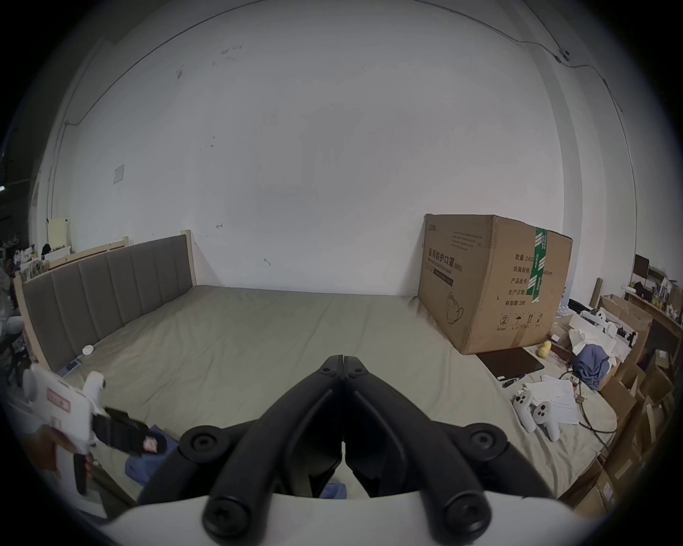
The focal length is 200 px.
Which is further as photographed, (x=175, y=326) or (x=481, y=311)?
(x=175, y=326)

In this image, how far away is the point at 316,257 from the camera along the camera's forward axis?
3.831 feet

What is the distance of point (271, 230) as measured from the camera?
1.13m

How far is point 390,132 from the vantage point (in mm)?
954

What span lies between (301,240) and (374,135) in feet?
2.43

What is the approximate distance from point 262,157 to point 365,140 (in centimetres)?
60.4

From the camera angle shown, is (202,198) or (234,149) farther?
(202,198)

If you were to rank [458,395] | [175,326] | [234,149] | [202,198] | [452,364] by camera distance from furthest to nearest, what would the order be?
[202,198], [234,149], [175,326], [452,364], [458,395]

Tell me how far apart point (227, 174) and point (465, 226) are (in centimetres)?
132.0

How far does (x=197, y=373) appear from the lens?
462 mm

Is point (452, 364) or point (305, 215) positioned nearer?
point (452, 364)

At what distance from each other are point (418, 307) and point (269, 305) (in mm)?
784

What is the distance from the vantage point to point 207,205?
1093 millimetres

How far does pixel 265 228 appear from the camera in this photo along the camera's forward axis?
1.13 meters

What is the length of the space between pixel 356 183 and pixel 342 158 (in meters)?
0.17

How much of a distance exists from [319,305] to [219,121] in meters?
1.36

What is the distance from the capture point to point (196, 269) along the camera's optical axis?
1208 mm

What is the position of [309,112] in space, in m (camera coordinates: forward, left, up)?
(0.934, 0.184, 0.942)

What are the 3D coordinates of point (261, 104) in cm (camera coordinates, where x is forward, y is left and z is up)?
(91.2, 49.7, 105.9)

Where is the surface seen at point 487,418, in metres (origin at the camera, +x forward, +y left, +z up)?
(0.335, -0.371, -0.369)

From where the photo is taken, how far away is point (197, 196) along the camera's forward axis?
107.4 cm

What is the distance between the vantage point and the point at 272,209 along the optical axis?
1099 mm

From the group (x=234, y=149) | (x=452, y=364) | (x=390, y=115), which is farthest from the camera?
(x=234, y=149)
